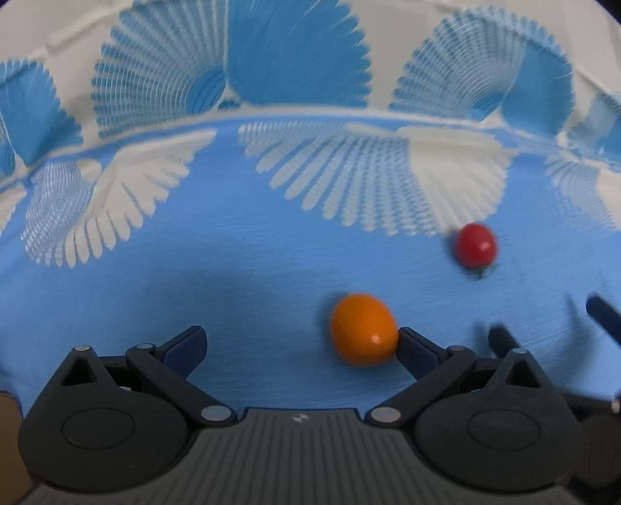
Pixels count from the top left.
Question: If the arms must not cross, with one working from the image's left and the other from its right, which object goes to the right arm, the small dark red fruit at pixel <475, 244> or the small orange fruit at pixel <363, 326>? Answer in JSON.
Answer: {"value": "the small dark red fruit"}

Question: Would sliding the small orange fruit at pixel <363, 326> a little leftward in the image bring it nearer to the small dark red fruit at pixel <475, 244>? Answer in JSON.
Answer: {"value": "no"}

